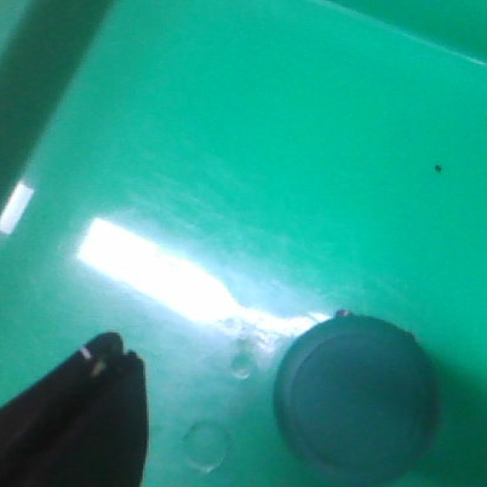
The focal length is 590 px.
Operator: From the wrist camera, does the green tray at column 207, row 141 show up left or right of the gripper?
Robot: left
Operator: How far is it, along the gripper's heading, from the fingertips to the green tray? (in cm)
Robot: 13.5 centimetres
Operator: Using the camera on the wrist, should the hand be nudged up or down to point right at the green tray?
Robot: up
